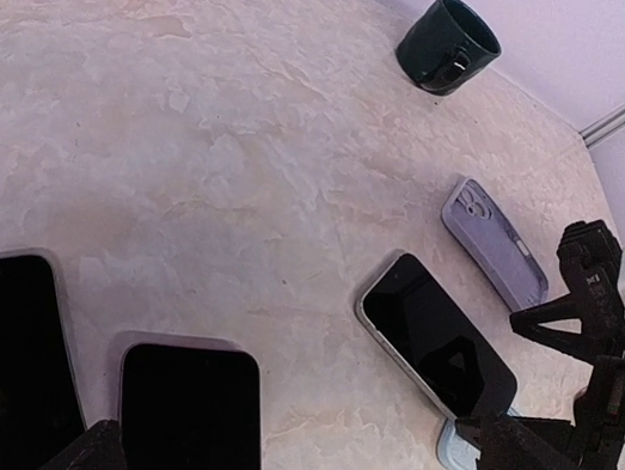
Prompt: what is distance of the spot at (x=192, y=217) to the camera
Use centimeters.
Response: 23.8 centimeters

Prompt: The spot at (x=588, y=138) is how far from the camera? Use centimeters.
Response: 75.9 centimeters

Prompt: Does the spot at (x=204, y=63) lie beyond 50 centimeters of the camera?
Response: nope

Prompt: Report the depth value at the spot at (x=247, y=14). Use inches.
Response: 13.4 inches

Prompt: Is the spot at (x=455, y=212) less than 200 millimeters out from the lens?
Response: nope

